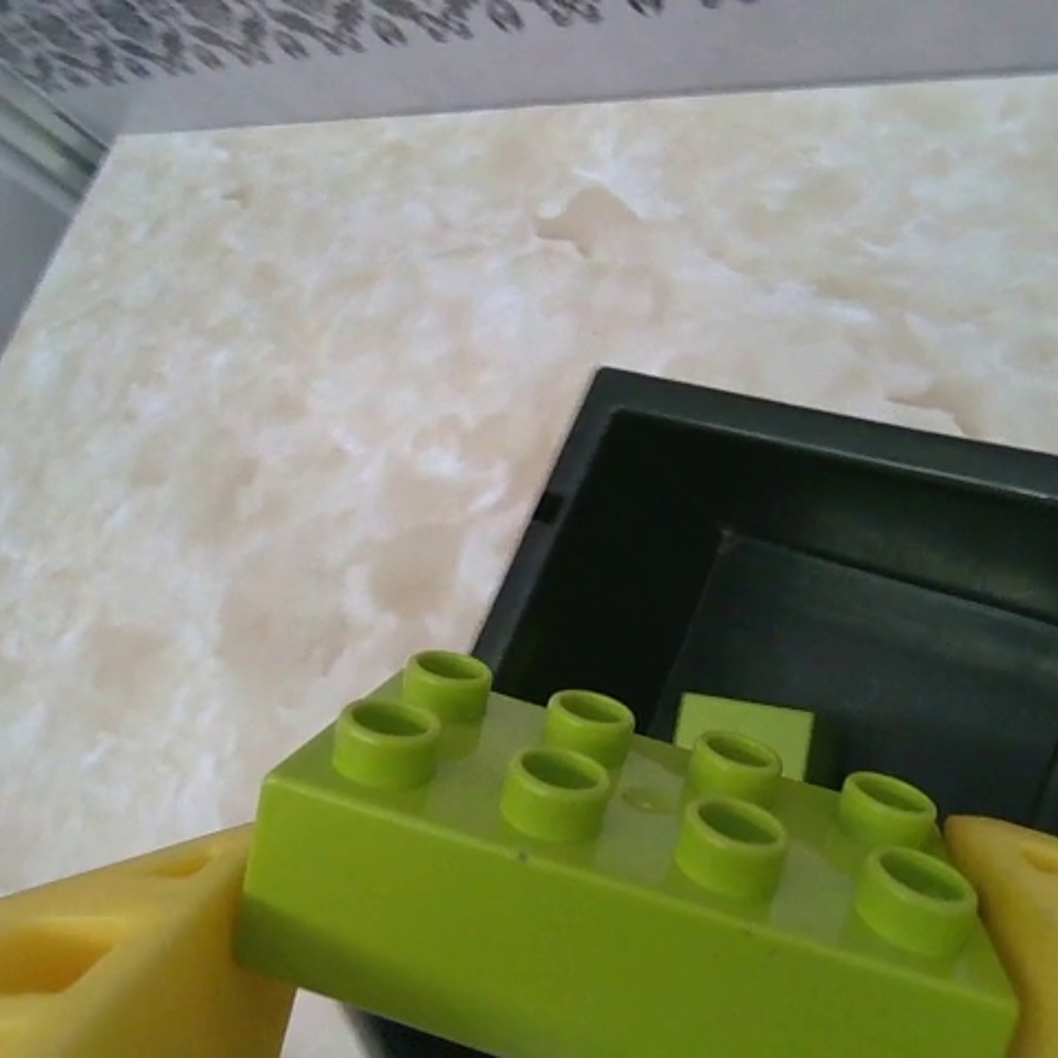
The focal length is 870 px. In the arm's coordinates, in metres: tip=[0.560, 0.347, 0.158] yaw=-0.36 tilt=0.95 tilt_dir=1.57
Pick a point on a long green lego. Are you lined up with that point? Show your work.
Long green lego: pixel (633, 882)
Where the gripper would land if lowered vertically: (616, 865)
Gap right in the picture ≈ 0.013 m
Gap up in the picture ≈ -0.003 m
Picture right, in the arm's axes = (cos(yaw), sin(yaw)) = (cos(-0.36), sin(-0.36)) = (0.936, -0.352)
Picture up, in the arm's axes = (-sin(yaw), cos(yaw)) = (0.352, 0.936)
Move = gap right × picture right + gap up × picture up = 0.013 × (0.936, -0.352) + (-0.003) × (0.352, 0.936) = (0.011, -0.007) m
Goal = tip + move = (0.560, 0.347) + (0.011, -0.007) = (0.571, 0.340) m
Distance to move = √(0.011² + (-0.007)²) = 0.013 m
Lined up (within 0.02 m)? 0.013 < 0.02, so yes
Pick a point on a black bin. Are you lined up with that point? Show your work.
Black bin: pixel (898, 596)
Where the gripper would land if lowered vertically: (616, 865)
Gap right in the picture ≈ 0.018 m
Gap up in the picture ≈ 0.072 m
Picture right, in the arm's axes = (cos(yaw), sin(yaw)) = (cos(-0.36), sin(-0.36)) = (0.936, -0.352)
Picture up, in the arm's axes = (-sin(yaw), cos(yaw)) = (0.352, 0.936)
Move = gap right × picture right + gap up × picture up = 0.018 × (0.936, -0.352) + 0.072 × (0.352, 0.936) = (0.042, 0.061) m
Goal = tip + move = (0.560, 0.347) + (0.042, 0.061) = (0.602, 0.408) m
Distance to move = √(0.042² + 0.061²) = 0.074 m
Lined up (within 0.02 m)? 0.074 ≥ 0.02, so no
